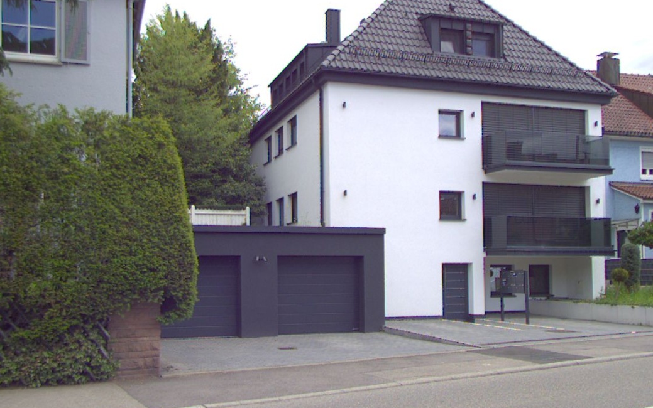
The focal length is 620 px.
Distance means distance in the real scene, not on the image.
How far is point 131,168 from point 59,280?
1.81m

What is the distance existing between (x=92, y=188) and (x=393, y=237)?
13285 mm

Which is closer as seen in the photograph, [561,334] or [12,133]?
[12,133]

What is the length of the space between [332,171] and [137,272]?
38.5 feet

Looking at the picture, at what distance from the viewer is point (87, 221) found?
774 centimetres

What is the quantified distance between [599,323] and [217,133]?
15172 millimetres

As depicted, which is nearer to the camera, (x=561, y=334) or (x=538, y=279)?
(x=561, y=334)

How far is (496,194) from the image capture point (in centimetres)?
2188

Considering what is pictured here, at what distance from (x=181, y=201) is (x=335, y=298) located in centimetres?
832

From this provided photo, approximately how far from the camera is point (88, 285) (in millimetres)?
7754

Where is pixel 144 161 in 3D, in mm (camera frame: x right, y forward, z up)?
(-2573, 8584, 582)

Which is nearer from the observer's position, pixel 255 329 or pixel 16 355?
pixel 16 355

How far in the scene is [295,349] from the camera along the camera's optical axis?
11.8 m

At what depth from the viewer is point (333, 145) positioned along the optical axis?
19483 mm

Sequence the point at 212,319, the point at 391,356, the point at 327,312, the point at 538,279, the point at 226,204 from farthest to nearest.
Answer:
the point at 538,279 → the point at 226,204 → the point at 327,312 → the point at 212,319 → the point at 391,356

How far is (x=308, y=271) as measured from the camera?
16495mm

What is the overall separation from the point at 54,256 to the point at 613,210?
2747 cm

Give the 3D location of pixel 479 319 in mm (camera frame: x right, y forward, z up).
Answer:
(4334, 18021, -3193)

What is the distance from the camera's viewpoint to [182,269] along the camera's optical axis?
339 inches

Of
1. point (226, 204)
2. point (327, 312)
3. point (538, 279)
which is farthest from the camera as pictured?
point (538, 279)

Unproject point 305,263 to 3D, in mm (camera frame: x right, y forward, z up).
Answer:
(-590, 16476, -1525)

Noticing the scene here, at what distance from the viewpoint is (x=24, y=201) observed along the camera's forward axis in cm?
733

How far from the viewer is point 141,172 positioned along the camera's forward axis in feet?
27.9
